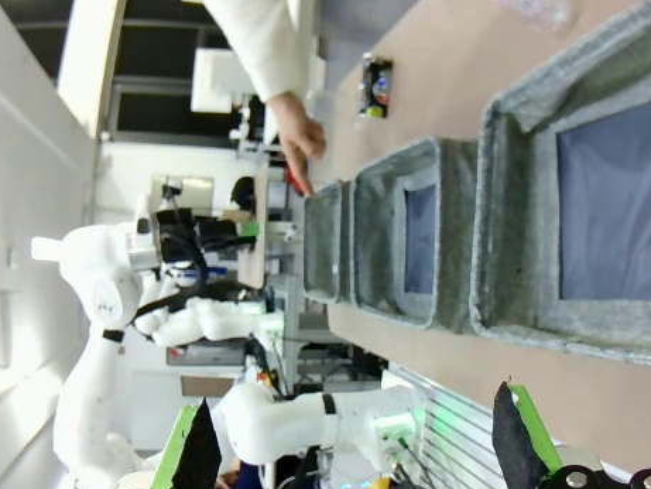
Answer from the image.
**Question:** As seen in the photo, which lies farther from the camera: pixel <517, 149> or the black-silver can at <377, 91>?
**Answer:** the black-silver can at <377, 91>

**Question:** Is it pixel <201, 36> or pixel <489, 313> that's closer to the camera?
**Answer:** pixel <489, 313>

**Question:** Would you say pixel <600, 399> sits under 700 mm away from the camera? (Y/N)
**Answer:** Y

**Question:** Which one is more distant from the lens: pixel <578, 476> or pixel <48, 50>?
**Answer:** pixel <48, 50>

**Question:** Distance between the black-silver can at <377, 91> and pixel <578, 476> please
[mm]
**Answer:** ~871 mm

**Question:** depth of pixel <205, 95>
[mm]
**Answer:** ~5159 mm

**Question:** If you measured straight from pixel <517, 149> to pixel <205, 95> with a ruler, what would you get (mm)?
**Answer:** ~5115 mm

